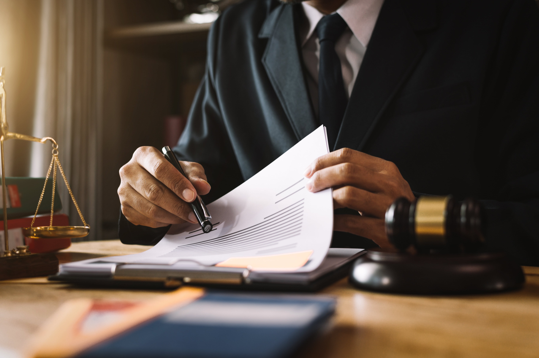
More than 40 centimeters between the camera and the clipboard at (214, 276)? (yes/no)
Yes.
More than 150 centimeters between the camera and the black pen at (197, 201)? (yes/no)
No.
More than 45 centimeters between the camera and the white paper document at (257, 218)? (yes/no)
Yes.
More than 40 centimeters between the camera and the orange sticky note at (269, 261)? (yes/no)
Yes.
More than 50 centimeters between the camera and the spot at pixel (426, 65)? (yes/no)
Yes.
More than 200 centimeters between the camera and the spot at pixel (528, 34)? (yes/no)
No.
